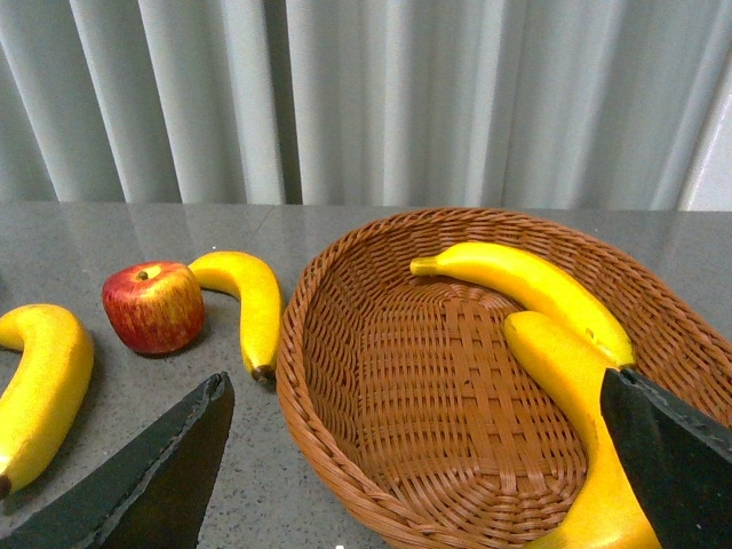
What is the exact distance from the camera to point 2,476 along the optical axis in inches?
9.15

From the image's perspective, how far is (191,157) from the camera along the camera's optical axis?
0.624 meters

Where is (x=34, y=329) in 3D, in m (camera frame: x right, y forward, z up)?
(-0.239, 0.325, -0.036)

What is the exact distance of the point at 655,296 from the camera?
0.309 m

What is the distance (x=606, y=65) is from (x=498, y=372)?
43.8 centimetres

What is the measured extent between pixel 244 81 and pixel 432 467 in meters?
0.518

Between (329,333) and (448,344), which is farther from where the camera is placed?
(448,344)

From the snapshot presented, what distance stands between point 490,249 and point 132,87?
507 mm

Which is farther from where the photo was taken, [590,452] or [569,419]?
[569,419]

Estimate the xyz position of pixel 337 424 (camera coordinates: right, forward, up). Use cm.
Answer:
(-1.7, 26.0, -8.3)

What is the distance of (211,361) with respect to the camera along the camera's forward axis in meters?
0.346

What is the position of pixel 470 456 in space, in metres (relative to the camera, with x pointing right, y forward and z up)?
(0.059, 0.260, -0.101)

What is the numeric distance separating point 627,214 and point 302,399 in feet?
1.869

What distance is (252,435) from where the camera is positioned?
285 mm

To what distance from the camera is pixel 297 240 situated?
21.14 inches

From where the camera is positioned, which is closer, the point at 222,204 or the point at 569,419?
the point at 569,419

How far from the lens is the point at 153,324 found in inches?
13.04

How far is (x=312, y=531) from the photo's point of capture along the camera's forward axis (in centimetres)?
23.3

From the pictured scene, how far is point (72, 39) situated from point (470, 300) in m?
0.585

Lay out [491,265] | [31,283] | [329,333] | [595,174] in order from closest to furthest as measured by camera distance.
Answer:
[329,333]
[491,265]
[31,283]
[595,174]

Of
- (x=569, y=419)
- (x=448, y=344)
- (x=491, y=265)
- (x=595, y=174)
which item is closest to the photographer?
(x=569, y=419)

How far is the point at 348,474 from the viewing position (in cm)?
18.6

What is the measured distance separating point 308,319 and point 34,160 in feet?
2.000
